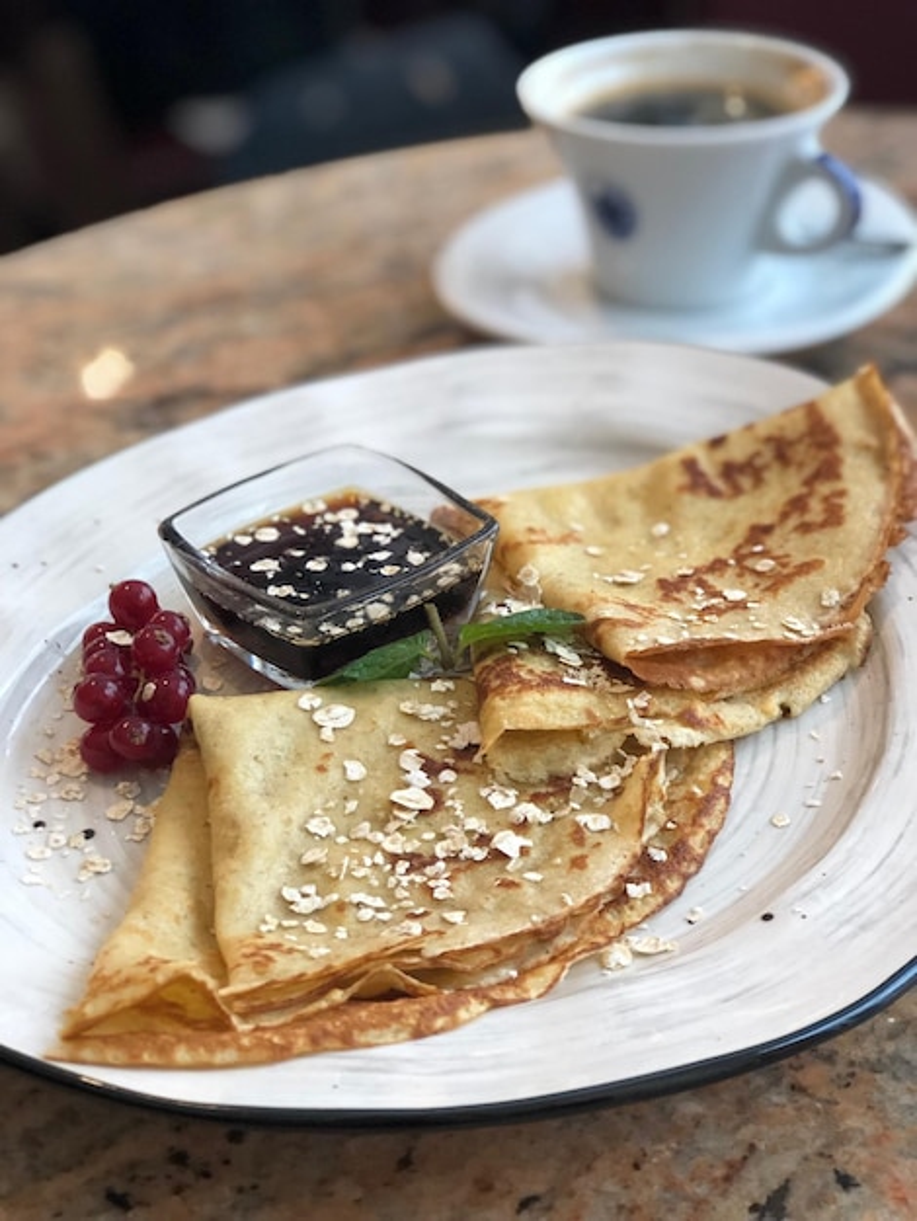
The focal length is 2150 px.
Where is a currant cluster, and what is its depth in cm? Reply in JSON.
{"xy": [133, 681], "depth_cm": 49.7}
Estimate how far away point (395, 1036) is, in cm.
40.9
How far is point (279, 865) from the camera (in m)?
0.45
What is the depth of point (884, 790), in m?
0.46
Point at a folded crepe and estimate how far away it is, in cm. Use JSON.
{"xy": [373, 880], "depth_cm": 44.2}
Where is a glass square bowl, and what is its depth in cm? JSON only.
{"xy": [326, 558], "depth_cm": 51.8}
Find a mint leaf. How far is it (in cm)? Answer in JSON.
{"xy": [521, 627], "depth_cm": 48.6}
